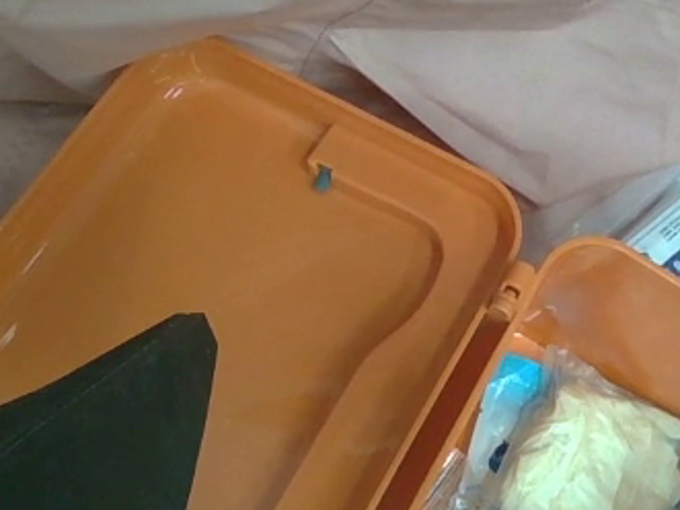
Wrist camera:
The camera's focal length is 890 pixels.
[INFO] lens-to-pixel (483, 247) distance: 30.8 centimetres.
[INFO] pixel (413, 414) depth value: 28.8 centimetres.
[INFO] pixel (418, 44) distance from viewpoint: 31.5 centimetres.
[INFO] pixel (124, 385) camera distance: 11.7 centimetres.
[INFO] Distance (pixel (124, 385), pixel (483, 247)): 20.7 centimetres.
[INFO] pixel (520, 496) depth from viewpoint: 36.2 centimetres.
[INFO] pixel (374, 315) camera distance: 30.9 centimetres.
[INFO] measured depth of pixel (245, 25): 29.2 centimetres.
